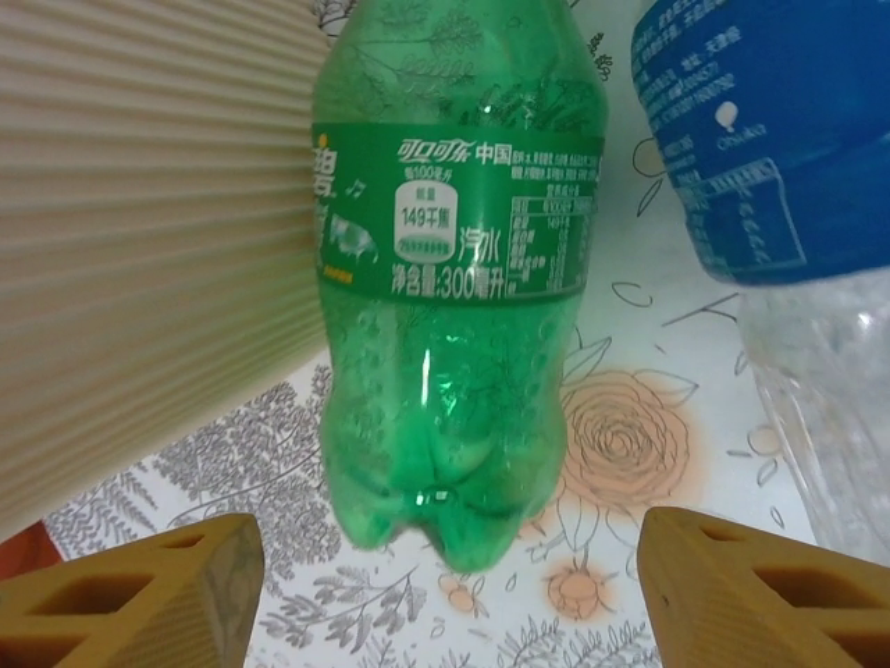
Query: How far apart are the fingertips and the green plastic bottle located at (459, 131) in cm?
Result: about 6.9 centimetres
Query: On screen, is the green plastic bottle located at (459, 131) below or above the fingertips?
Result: above
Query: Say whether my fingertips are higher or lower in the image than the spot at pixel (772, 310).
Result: lower
